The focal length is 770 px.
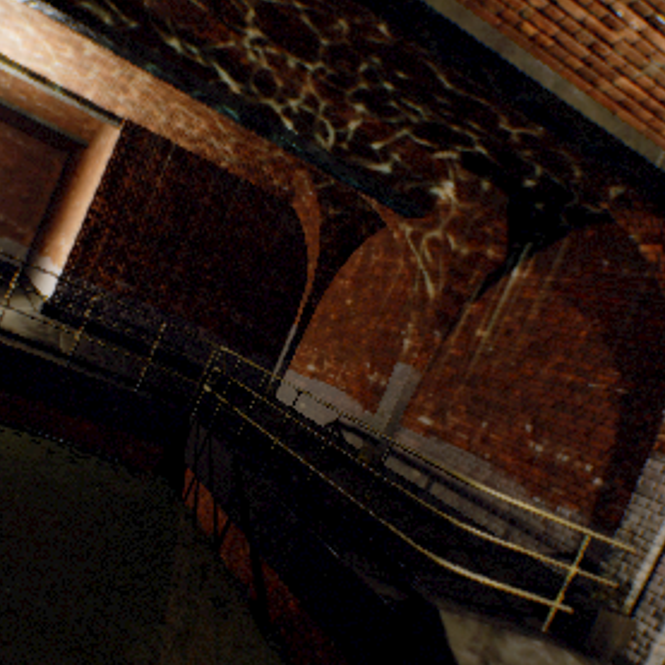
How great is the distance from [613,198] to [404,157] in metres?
3.01

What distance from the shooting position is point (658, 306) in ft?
29.2

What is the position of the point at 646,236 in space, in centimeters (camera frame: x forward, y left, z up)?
(812, -307, 91)

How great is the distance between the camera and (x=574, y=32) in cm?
570

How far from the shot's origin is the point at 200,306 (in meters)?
15.4

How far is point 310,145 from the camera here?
10.7 metres

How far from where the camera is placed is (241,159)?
14571 mm

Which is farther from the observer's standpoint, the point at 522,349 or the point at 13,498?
the point at 13,498

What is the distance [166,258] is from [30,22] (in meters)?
4.78

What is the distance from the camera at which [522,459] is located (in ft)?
31.4

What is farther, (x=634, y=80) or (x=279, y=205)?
(x=279, y=205)

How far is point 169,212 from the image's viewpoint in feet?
48.8

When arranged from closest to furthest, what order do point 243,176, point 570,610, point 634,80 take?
1. point 634,80
2. point 570,610
3. point 243,176

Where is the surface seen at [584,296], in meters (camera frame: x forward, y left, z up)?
(9.88, -3.03, 0.40)

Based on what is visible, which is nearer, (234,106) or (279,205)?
(234,106)

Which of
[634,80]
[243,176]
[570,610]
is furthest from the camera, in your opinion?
[243,176]

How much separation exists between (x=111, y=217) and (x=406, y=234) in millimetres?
5759

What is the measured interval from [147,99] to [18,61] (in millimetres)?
2462

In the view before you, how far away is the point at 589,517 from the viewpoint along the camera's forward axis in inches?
332

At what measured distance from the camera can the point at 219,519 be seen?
35.0 ft

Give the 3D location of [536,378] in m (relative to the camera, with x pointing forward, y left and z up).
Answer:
(9.96, -2.50, -0.62)

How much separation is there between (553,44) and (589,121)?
0.78 m

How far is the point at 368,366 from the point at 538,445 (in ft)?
14.8
